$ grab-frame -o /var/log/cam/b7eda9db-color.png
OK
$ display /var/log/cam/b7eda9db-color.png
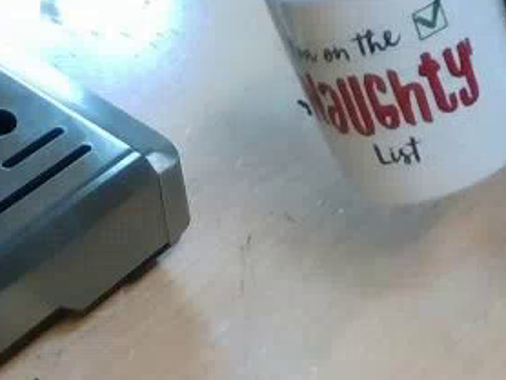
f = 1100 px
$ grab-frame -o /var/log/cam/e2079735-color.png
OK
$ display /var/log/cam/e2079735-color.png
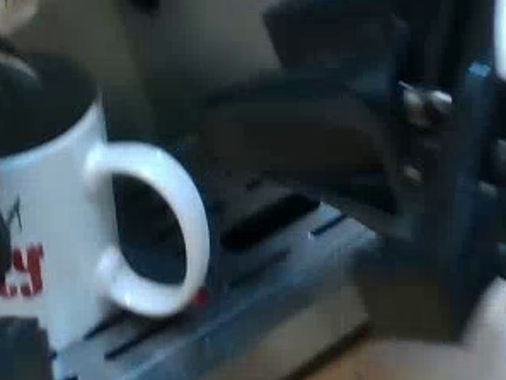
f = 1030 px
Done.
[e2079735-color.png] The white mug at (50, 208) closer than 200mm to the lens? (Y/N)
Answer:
N.
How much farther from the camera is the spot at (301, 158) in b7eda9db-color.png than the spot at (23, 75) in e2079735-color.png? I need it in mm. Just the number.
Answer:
174
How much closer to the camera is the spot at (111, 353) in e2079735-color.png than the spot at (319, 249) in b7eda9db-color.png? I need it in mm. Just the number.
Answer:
93
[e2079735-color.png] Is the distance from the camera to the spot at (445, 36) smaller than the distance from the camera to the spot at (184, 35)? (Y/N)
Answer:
Y.
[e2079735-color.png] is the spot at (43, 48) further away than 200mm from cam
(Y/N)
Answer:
Y.
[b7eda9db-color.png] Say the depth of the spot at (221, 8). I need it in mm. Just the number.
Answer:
649
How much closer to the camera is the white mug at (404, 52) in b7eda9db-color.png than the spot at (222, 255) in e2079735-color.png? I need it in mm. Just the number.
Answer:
70
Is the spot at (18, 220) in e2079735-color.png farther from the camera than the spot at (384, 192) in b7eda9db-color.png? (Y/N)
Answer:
N.
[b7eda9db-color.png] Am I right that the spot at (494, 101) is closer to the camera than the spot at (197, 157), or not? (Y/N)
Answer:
Y.
